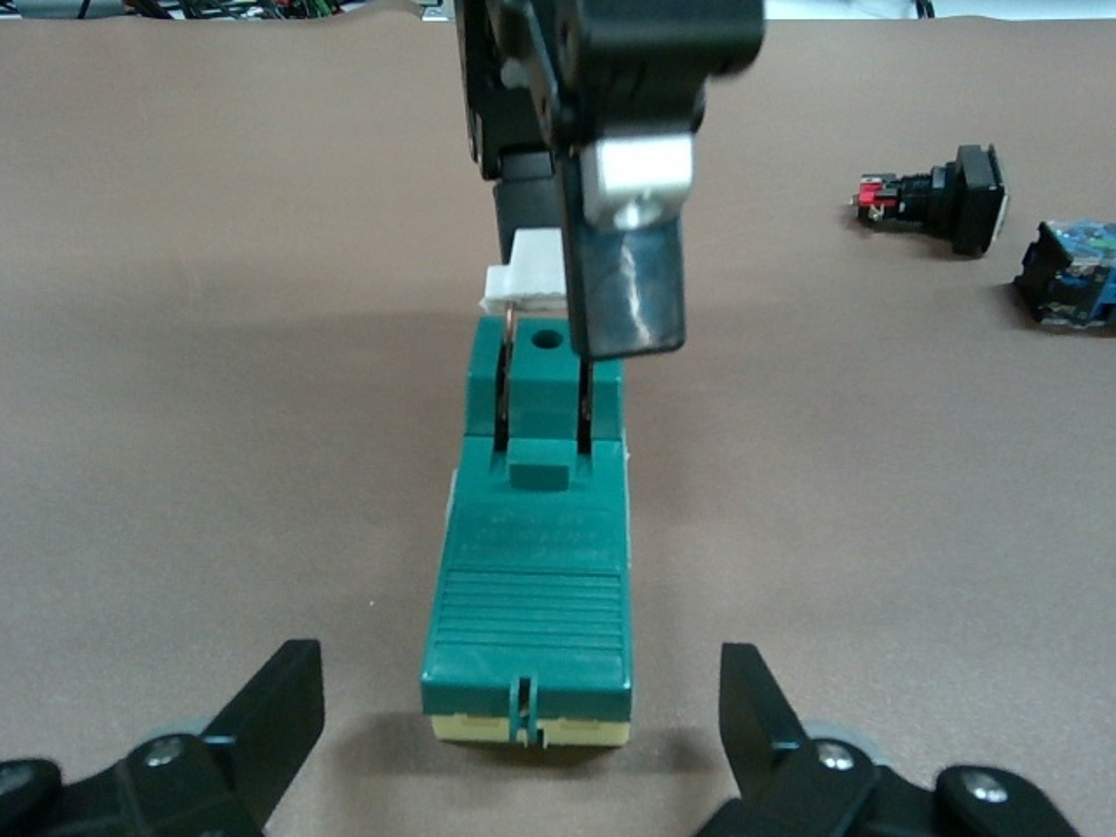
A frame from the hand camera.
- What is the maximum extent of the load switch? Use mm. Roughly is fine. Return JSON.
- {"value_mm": 110}
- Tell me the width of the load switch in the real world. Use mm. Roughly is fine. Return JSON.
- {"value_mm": 42}
